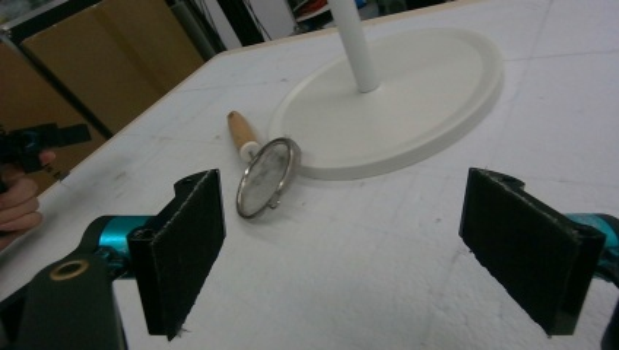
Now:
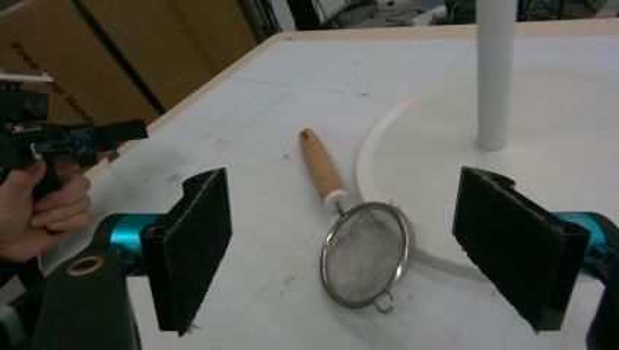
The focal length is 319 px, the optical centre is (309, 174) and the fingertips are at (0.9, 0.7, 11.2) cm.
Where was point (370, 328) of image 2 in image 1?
[271, 231]
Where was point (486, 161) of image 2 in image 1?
[364, 100]
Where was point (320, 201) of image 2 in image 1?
[239, 157]
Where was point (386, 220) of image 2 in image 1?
[284, 153]
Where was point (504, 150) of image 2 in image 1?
[376, 90]
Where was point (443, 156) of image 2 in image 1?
[334, 105]
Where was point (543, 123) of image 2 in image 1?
[405, 68]
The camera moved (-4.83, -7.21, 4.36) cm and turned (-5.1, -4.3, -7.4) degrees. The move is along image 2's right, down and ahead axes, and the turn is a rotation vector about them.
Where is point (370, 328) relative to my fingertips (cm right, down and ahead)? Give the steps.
In image 1: (271, 231)
Lens distortion: small
With the camera's turn undone = (271, 231) rotated by (5.1, 4.3, 7.4) degrees = (290, 198)
Disparity in y = 198 - 328 = -130 px
Pixels from centre = 198 - 174 = 24 px
Depth = (focal length × move down - pixels from centre × move ahead) / disparity = (319 × (-7.21) - 24 × 4.36) / (-130) = (-2299.99 - 104.64) / (-130) = -2404.63 / (-130) = 18.5 cm
Right of the camera = (x - centre x) × depth / focal length = (370 - 309) × 18.5 / 319 = 3.5 cm
Down from the camera = (y - centre y) × depth / focal length = (328 - 174) × 18.5 / 319 = 8.9 cm
From the fingertips = (right, down, depth) - fingertips = (3.5, 8.9, 18.5) - (0.9, 0.7, 11.2) = (2.6, 8.2, 7.3) cm
Is that point where the fingertips would close? no
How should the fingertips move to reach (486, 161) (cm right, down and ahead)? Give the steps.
In image 1: (364, 100)
Lens distortion: small
With the camera's turn undone = (364, 100) rotated by (5.1, 4.3, 7.4) degrees = (402, 78)
Disparity in x = 402 - 486 = -84 px
Pixels from centre = 402 - 309 = 93 px
Depth = (focal length × move right - pixels from centre × move ahead) / disparity = (319 × (-4.83) - 93 × 4.36) / (-84) = (-1540.77 - 405.48) / (-84) = -1946.25 / (-84) = 23.2 cm
Right of the camera ≈ 13.1 cm
Down from the camera ≈ -1.0 cm
From the fingertips = (right, down, depth) - fingertips = (13.1, -1.0, 23.2) - (0.9, 0.7, 11.2) = (12.2, -1.7, 12.0) cm
Is that point where the fingertips would close? no
